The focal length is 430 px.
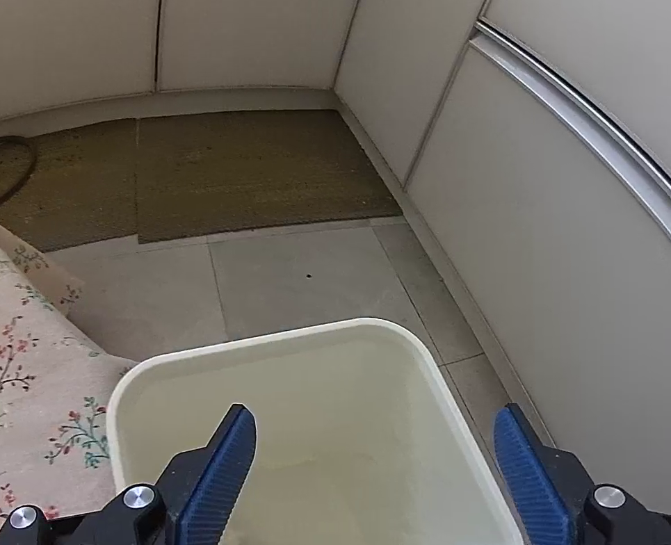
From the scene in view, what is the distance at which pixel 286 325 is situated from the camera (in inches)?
24.35

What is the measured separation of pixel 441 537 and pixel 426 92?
24.17 inches

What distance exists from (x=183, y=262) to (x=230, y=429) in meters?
0.597

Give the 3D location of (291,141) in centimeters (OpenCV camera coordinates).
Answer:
(-10.0, -29.1, 92.2)

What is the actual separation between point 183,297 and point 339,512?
1.218ft

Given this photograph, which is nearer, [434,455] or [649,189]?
[434,455]

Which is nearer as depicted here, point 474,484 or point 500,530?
point 500,530

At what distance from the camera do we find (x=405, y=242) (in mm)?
787

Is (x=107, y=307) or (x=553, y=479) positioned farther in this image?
(x=107, y=307)

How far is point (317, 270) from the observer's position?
698mm

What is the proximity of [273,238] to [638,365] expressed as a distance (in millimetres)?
575

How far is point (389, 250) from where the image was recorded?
765 mm

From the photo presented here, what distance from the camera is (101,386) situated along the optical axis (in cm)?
24.5

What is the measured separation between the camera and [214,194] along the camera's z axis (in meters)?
0.764

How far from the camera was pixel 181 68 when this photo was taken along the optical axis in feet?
2.602

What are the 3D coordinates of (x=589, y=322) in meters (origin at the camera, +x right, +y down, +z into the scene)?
(0.278, 0.052, 0.411)

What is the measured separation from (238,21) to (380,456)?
82.2 cm

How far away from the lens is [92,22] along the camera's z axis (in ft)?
2.058

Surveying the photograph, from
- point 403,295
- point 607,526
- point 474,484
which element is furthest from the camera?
point 403,295

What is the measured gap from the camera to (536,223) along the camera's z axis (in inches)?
18.55

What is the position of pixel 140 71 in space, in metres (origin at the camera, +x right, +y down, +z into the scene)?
(-0.413, -0.422, 0.759)

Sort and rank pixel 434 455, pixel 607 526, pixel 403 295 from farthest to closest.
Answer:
pixel 403 295 → pixel 434 455 → pixel 607 526

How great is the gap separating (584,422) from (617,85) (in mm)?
382
